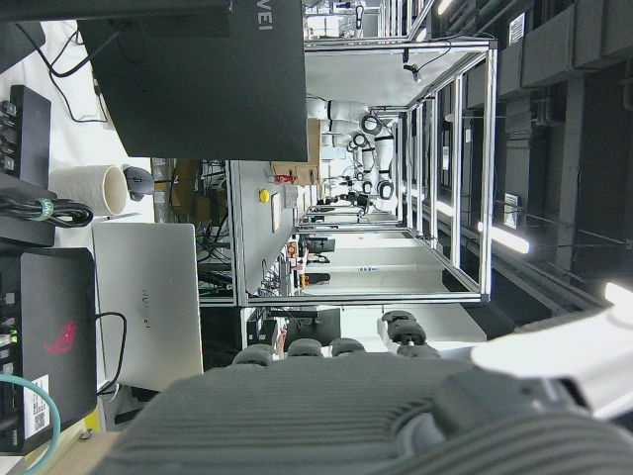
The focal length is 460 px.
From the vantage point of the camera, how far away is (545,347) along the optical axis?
112mm

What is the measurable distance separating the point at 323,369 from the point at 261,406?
0.059 feet

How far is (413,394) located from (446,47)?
1707 millimetres

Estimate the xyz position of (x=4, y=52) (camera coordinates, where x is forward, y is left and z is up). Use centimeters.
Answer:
(61.5, 42.3, 25.4)

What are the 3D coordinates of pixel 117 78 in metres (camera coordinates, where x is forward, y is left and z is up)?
(0.717, 0.314, 0.254)

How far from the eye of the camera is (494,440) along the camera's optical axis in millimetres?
66

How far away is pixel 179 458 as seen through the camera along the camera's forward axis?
84 mm

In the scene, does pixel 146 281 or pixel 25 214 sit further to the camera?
pixel 146 281

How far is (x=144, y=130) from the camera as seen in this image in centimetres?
78.8

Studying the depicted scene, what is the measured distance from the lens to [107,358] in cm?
87.7

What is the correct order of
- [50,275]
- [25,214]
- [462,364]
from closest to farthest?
[462,364] < [25,214] < [50,275]

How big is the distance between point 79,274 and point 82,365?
14.6 centimetres

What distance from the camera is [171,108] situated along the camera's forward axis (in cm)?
74.4

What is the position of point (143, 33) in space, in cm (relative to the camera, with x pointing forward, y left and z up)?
(62.0, 23.6, 28.2)

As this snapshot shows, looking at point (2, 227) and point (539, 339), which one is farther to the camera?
point (2, 227)

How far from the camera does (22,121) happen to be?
0.649 meters

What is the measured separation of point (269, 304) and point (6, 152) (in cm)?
118.9

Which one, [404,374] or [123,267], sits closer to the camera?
[404,374]

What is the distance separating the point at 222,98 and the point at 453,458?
0.724 m

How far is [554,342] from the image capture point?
116 mm

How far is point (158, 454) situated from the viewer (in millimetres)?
85

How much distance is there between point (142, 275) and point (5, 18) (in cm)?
45.6

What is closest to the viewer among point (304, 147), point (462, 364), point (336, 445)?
point (336, 445)
